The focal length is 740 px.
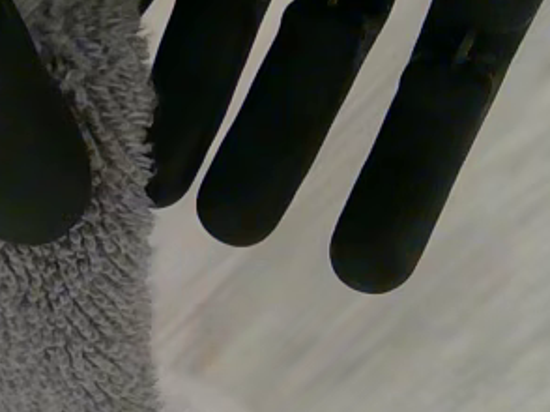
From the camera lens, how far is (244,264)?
60.5cm

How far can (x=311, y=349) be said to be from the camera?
1.855 feet

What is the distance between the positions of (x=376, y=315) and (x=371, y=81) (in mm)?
183

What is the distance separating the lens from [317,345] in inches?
22.25

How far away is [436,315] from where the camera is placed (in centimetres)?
53.8

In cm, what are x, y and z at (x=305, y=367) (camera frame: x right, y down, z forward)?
(2.3, 12.3, 56.3)

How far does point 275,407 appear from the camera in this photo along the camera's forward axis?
565mm

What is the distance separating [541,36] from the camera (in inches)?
22.13

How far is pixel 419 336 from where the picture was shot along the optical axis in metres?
0.539

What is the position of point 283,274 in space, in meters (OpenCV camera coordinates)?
(0.006, 0.054, 0.590)

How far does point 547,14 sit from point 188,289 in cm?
33.4

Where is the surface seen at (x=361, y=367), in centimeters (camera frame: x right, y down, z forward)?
(6.2, 11.8, 54.8)

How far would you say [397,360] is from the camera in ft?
1.773

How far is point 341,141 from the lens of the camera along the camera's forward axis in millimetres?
599
